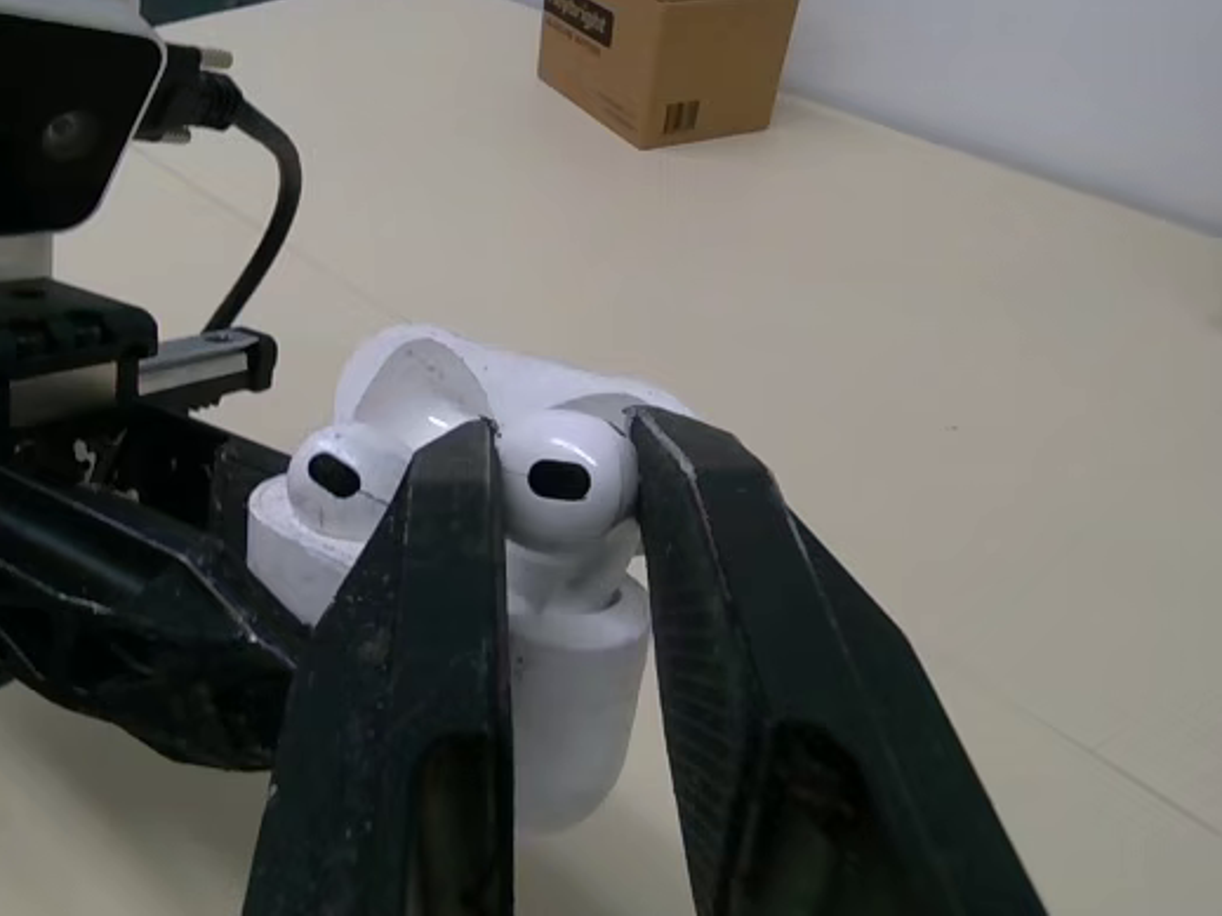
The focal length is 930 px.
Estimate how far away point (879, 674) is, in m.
0.063
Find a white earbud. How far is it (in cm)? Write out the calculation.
Position in the image: (349, 467)
Endpoints: (315, 530), (367, 427)
Size in pixels = √((367 - 315)² + (530 - 427)²) = 115 px
Physical size ≈ 1.4 cm
Distance = focal length · physical size / size in pixels = 930 · 1.4 / 115 = 11.3 cm
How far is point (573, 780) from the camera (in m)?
0.109
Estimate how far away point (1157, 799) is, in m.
0.249
